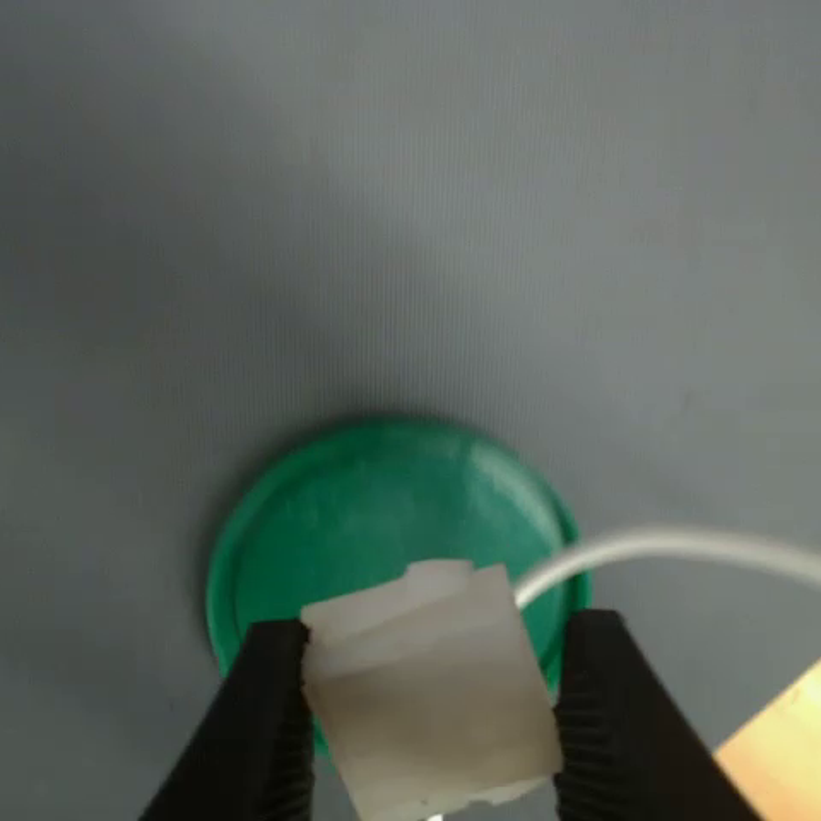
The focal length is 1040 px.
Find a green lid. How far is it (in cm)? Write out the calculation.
Position in the image: (385, 495)
Endpoints: (209, 574), (529, 470)
Apparent span = √((529 − 209)² + (574 − 470)²) = 336 px
Real span ≈ 7.5 cm
Distance = focal length × real span / apparent span = 1040 × 7.5 / 336 = 23.2 cm
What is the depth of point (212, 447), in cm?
22.5
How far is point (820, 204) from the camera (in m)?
0.213
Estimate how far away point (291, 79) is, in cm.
20.1
